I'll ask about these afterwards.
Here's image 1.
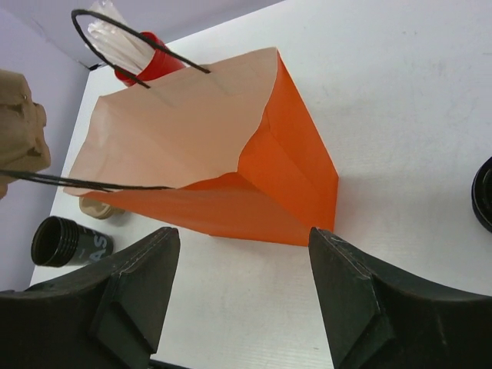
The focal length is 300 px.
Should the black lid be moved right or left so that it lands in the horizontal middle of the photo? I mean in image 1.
Left.
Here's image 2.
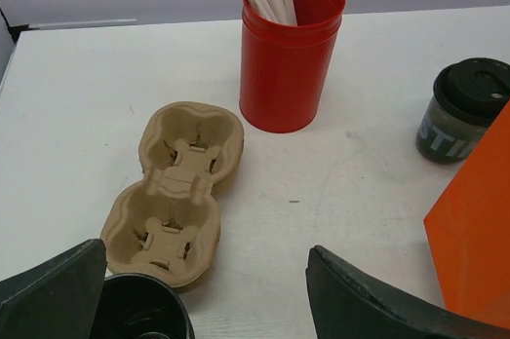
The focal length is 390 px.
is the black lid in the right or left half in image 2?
Right.
